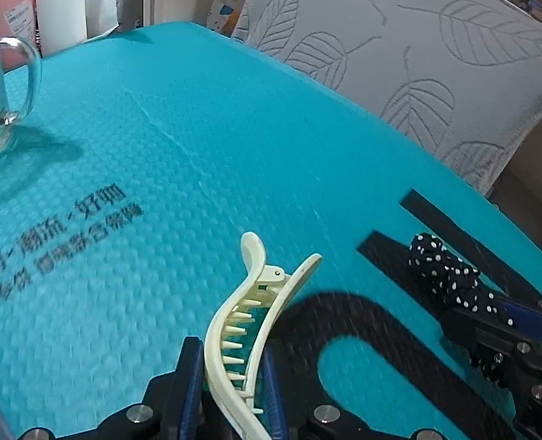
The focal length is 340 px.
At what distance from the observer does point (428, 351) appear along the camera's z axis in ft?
0.508

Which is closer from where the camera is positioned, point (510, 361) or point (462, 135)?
point (510, 361)

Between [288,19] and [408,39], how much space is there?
161 millimetres

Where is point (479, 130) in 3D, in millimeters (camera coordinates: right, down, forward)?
(211, -95, 291)

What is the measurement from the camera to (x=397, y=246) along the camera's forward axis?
0.654 ft

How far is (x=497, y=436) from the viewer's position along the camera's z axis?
126mm

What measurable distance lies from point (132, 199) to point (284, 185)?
0.301ft

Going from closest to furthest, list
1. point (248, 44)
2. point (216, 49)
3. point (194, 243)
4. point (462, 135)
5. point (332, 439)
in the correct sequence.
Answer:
point (332, 439) → point (194, 243) → point (462, 135) → point (216, 49) → point (248, 44)

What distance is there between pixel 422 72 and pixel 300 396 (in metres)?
0.356

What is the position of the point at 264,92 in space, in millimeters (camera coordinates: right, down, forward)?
(-3, -114, 290)

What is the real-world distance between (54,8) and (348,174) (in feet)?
1.167

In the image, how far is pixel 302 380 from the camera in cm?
9.1

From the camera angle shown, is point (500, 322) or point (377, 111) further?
point (377, 111)

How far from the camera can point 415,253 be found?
0.572ft

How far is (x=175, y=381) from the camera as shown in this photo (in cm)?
8.4

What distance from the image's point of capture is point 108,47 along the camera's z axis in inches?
12.26

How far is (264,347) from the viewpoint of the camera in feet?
0.356
